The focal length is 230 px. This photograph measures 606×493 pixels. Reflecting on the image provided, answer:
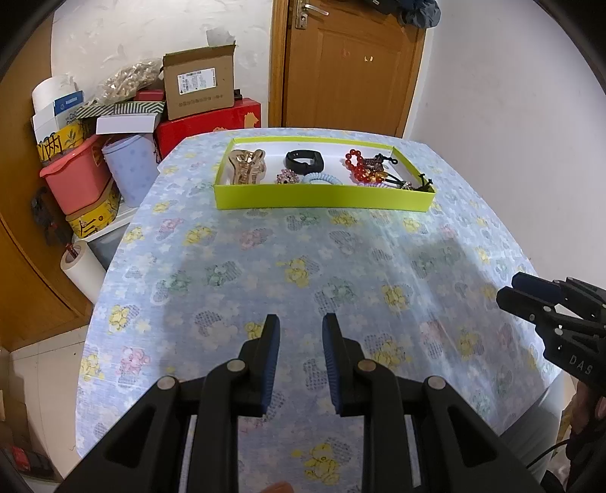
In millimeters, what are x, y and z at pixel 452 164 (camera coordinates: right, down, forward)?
(925, -581, 1099)

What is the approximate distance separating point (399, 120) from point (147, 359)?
63.30 inches

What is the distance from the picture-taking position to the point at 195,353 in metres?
0.15

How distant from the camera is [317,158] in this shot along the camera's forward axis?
318mm

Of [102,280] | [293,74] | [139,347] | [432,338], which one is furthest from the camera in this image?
[293,74]

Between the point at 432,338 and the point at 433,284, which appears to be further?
the point at 433,284

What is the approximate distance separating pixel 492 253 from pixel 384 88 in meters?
1.21

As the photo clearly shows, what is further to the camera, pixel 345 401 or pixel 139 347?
pixel 139 347

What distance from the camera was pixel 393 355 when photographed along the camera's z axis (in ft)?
0.52

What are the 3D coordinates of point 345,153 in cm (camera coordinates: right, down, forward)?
(7.8, -18.1, 36.1)

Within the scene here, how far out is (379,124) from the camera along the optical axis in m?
1.16

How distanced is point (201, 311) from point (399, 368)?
0.16 metres

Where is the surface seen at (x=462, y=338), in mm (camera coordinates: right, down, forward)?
(150, 72, 168)

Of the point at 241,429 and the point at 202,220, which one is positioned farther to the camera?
the point at 202,220

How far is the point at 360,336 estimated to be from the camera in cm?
16.9

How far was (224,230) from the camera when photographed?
0.23 meters

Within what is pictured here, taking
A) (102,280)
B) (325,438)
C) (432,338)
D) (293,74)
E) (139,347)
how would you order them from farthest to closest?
1. (293,74)
2. (102,280)
3. (432,338)
4. (139,347)
5. (325,438)

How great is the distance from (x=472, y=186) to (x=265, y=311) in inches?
55.66

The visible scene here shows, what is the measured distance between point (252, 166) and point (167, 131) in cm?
63.7

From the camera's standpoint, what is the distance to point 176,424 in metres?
0.05

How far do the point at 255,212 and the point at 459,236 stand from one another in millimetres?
267

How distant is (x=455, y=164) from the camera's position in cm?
108.1

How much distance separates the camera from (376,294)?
196 millimetres
